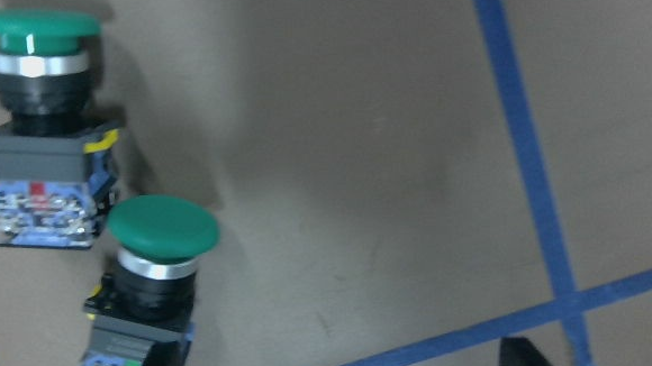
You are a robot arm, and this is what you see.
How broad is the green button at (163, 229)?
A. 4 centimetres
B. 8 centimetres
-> A
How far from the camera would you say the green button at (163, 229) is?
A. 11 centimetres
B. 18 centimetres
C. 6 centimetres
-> B
